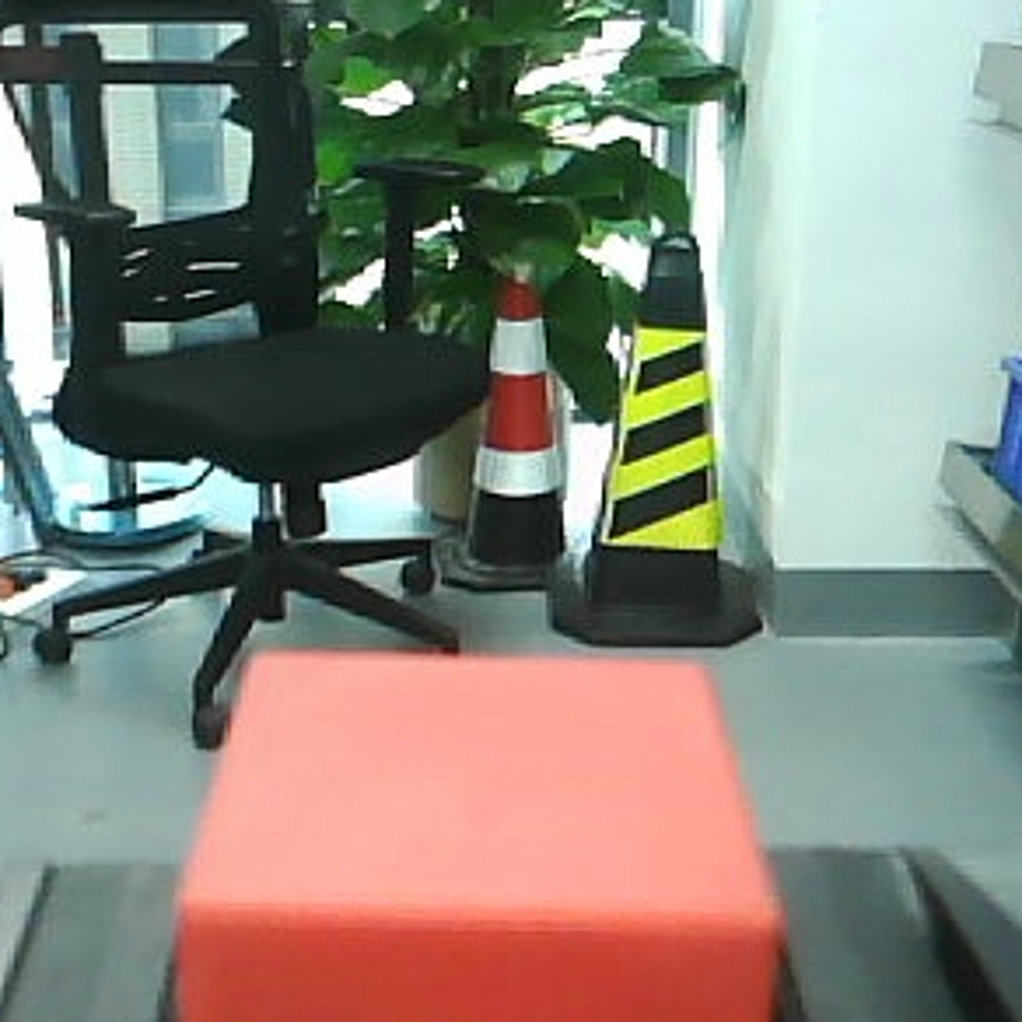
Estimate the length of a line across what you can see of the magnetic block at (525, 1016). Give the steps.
Physical size ~ 3.1 cm
Endpoints: (179, 1009), (770, 1021)
Size in pixels = sqrt((770 - 179)**2 + (1021 - 1009)**2) = 591 px
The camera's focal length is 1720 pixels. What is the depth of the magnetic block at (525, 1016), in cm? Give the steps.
Distance from the camera = focal length * physical size / size in pixels = 1720 * 3.1 / 591 = 9.0 cm
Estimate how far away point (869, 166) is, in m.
2.42
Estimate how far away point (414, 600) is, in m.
2.82
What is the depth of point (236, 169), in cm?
286.1
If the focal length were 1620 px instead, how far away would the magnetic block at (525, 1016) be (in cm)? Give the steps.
Distance from the camera = focal length * physical size / size in pixels = 1620 * 3.1 / 591 = 8.5 cm
